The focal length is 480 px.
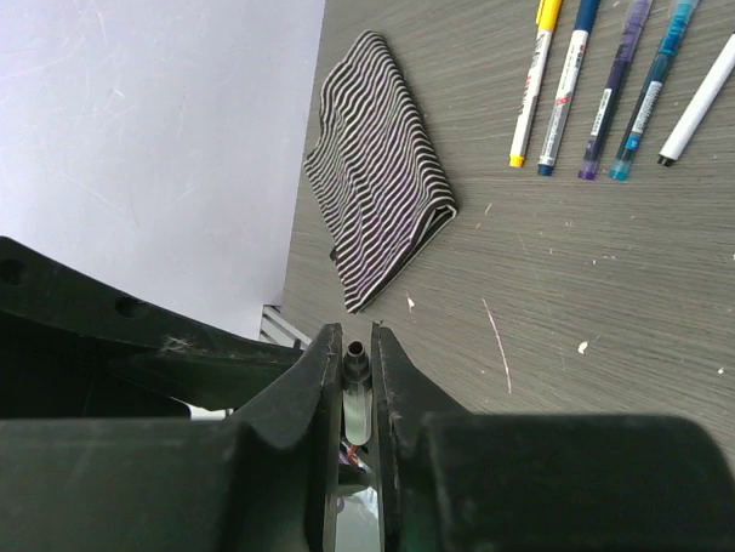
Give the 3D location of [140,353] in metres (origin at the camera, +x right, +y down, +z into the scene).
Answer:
(-0.070, 0.024, 0.145)

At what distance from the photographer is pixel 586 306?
317 mm

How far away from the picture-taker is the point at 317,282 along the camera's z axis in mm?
650

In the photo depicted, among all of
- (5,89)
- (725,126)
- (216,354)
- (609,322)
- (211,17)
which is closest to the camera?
(216,354)

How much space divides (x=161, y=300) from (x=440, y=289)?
1.549ft

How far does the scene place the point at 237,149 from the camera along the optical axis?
2.393ft

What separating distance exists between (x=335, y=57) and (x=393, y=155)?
0.800ft

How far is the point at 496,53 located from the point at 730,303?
266 mm

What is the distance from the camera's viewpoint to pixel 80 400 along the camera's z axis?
14.4 centimetres

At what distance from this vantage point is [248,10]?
2.281 feet

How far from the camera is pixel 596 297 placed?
0.31 meters

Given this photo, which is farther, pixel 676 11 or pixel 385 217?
pixel 385 217

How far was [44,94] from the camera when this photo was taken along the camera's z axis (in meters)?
0.59

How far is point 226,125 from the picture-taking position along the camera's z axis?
2.340 feet

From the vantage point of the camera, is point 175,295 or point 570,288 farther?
point 175,295

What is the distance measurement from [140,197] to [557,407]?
60.7 centimetres

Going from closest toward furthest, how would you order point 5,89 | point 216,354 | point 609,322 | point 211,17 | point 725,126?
1. point 216,354
2. point 725,126
3. point 609,322
4. point 5,89
5. point 211,17

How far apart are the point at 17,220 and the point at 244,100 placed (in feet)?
1.15

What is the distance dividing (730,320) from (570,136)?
15.7 cm

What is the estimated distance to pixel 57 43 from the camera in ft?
1.94

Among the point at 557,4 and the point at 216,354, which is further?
the point at 557,4

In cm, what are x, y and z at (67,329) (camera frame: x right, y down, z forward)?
(-8.6, 1.5, 13.4)

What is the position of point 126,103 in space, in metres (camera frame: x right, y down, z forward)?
(-0.329, -0.236, 0.642)
